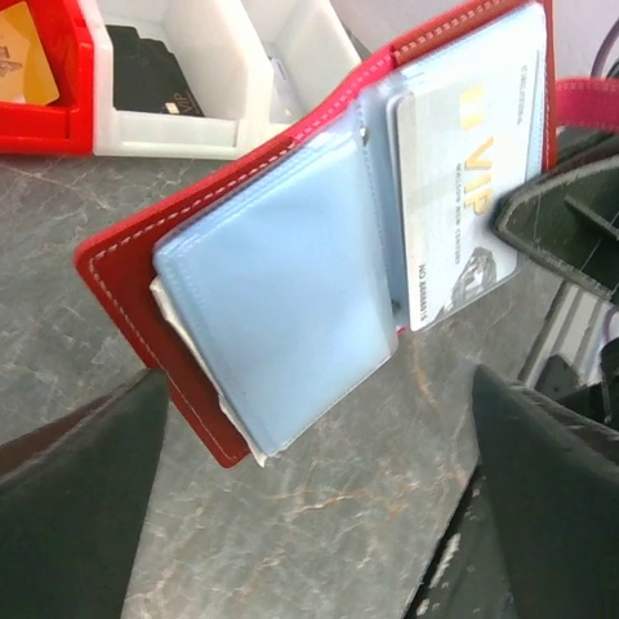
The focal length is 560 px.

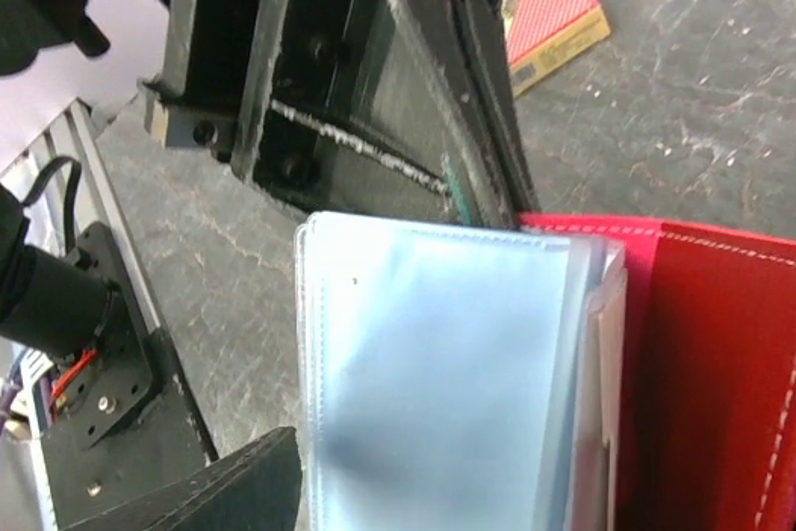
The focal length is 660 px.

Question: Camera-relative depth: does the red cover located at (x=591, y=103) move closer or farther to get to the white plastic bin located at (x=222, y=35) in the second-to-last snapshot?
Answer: farther

